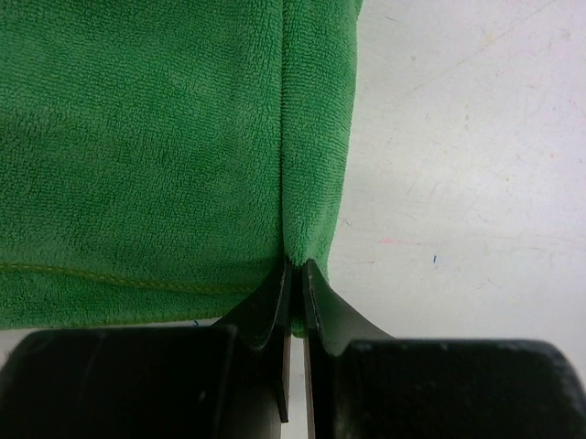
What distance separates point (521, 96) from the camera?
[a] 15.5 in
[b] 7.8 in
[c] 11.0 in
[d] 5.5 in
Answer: [b] 7.8 in
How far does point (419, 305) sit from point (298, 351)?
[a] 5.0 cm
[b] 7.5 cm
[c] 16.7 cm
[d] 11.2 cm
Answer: [b] 7.5 cm
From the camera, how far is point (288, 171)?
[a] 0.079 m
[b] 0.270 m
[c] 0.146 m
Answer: [c] 0.146 m
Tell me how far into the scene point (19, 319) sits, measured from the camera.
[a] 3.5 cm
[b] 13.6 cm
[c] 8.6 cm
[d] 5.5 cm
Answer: [b] 13.6 cm
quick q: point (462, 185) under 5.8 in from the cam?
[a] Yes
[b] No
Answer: [b] No
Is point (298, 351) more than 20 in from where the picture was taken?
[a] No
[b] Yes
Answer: [a] No
